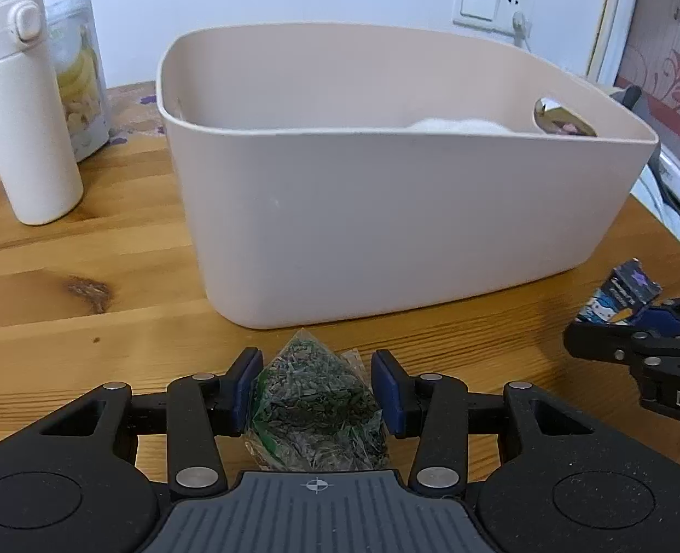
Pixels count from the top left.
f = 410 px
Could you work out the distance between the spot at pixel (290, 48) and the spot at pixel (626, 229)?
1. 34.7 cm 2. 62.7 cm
1. 34.7 cm
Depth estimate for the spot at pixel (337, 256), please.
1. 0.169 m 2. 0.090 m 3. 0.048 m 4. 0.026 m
1. 0.169 m
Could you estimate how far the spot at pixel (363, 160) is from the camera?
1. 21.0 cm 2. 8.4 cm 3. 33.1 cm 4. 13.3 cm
4. 13.3 cm
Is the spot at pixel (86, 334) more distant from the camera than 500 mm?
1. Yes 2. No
2. No
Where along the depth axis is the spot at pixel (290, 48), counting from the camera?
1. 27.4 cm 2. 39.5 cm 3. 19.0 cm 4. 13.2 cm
1. 27.4 cm
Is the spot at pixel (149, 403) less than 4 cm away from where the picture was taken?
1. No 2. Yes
1. No
